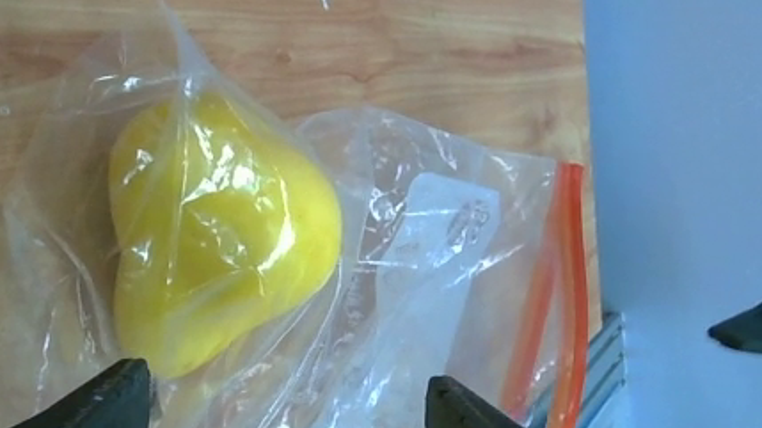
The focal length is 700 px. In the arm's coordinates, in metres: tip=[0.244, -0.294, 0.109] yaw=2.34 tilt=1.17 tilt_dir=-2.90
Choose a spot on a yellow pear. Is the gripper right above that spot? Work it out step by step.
Yellow pear: at (224, 215)
Spot straight below the gripper: (37, 361)
Gap right in the image: about 0.021 m
Gap up in the image: about 0.043 m
Image right, in the arm's axes = (cos(yaw), sin(yaw)) = (cos(2.34), sin(2.34)) = (-0.696, 0.718)
Image up, in the arm's axes = (-sin(yaw), cos(yaw)) = (-0.718, -0.696)
Move = gap right * image right + gap up * image up = 0.021 * (-0.696, 0.718) + 0.043 * (-0.718, -0.696) = (-0.045, -0.015) m
New position = tip + move = (0.244, -0.294) + (-0.045, -0.015) = (0.199, -0.309) m
Distance to move = sqrt((-0.045)^2 + (-0.015)^2) = 0.047 m
Lined up (within 0.02 m)? 0.047 >= 0.02, so no
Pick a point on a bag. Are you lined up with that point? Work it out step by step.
Bag: at (396, 254)
Spot straight below the gripper: (37, 361)
Gap right in the image: about 0.152 m
Gap up in the image: about 0.046 m
Image right, in the arm's axes = (cos(yaw), sin(yaw)) = (cos(2.34), sin(2.34)) = (-0.696, 0.718)
Image up, in the arm's axes = (-sin(yaw), cos(yaw)) = (-0.718, -0.696)
Move = gap right * image right + gap up * image up = 0.152 * (-0.696, 0.718) + 0.046 * (-0.718, -0.696) = (-0.139, 0.077) m
New position = tip + move = (0.244, -0.294) + (-0.139, 0.077) = (0.105, -0.217) m
Distance to move = sqrt((-0.139)^2 + 0.077^2) = 0.159 m
Lined up (within 0.02 m)? 0.159 >= 0.02, so no
